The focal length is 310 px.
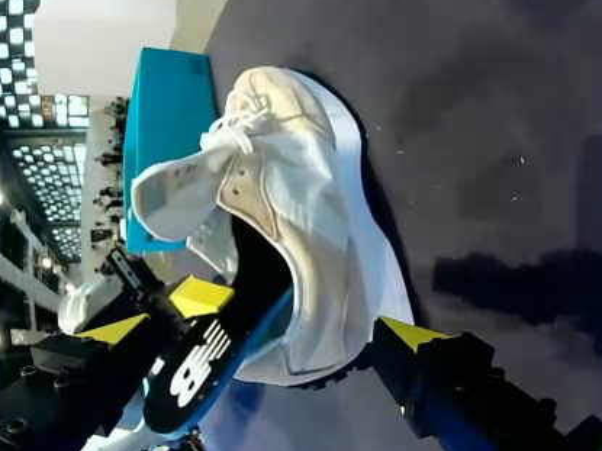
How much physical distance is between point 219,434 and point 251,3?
87.6cm

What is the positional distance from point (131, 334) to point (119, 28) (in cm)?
569.4

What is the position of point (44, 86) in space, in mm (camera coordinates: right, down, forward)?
(-4836, -2655, 3825)

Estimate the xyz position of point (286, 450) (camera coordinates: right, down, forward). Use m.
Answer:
(-0.009, 0.312, 0.339)

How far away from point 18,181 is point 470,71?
327.92 inches

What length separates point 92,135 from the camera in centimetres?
554.0

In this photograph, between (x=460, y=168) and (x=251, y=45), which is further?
(x=251, y=45)

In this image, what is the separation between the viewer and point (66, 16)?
115.81 inches

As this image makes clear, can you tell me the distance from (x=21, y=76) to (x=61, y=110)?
4.606 feet

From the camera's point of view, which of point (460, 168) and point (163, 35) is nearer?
point (460, 168)

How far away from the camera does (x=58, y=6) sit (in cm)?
283.7

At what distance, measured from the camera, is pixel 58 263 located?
5739 millimetres

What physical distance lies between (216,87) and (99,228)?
686.3 centimetres

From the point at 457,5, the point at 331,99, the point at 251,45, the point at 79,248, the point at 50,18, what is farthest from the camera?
the point at 79,248

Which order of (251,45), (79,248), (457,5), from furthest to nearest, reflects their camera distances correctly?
(79,248) > (251,45) > (457,5)

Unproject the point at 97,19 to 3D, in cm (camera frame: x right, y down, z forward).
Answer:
(-322.6, -338.9, 331.0)

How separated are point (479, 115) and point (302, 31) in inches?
8.63

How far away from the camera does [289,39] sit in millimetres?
301

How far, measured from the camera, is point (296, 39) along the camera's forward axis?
289mm

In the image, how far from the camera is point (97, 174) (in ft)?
18.86

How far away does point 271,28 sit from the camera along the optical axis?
1.075 feet

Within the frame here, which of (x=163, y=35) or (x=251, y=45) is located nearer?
(x=251, y=45)

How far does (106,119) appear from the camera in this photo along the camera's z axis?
18.693 feet
